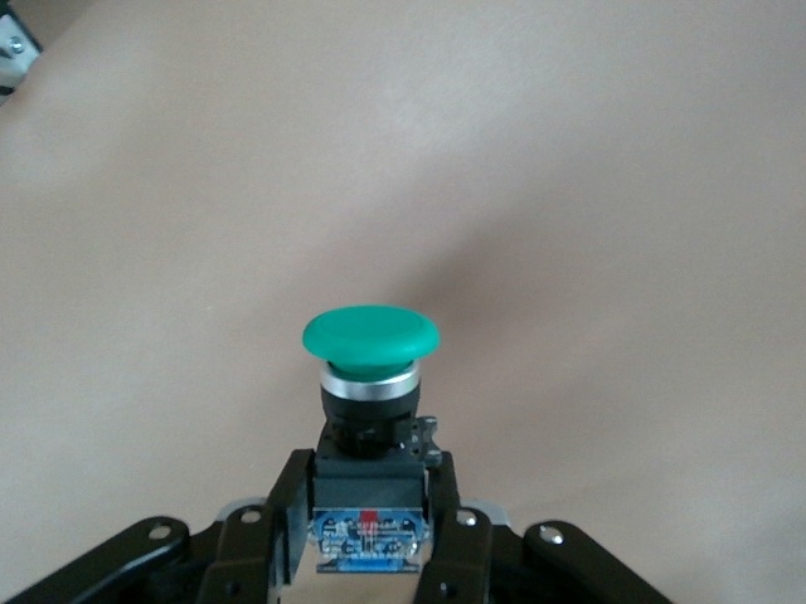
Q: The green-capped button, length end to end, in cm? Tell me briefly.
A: It comes to about 3.9 cm.
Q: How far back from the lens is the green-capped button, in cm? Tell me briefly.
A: Depth: 13.6 cm.
